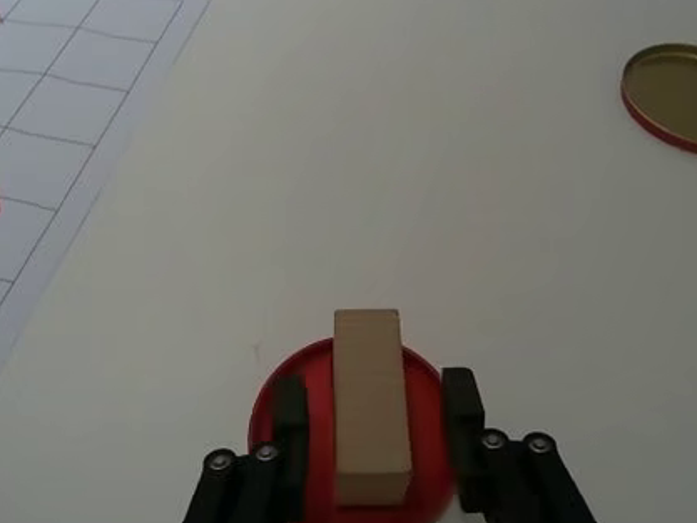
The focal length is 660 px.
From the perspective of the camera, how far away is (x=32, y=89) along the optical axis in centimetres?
28.0

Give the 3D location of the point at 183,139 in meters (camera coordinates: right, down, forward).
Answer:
(-0.068, -0.050, 0.270)

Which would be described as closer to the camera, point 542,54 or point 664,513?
point 664,513

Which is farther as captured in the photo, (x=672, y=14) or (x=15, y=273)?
(x=672, y=14)

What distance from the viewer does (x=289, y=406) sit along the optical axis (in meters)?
0.164

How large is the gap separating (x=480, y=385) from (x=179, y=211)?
129 mm

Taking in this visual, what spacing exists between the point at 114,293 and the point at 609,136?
0.687 ft

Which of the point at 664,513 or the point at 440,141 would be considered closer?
the point at 664,513

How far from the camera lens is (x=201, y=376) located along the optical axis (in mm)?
219

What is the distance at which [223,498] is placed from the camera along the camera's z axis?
143 mm

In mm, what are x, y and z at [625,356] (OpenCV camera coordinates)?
(96, 33, 227)

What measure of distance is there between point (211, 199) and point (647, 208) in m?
0.173

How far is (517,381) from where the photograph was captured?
0.221 meters

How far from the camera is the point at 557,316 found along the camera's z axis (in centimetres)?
23.4

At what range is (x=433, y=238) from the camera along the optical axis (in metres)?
0.250

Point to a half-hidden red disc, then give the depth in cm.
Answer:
(423,385), 20.9 cm

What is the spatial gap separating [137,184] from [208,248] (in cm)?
4.2

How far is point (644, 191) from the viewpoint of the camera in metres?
0.263

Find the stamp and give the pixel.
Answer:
[370, 415]
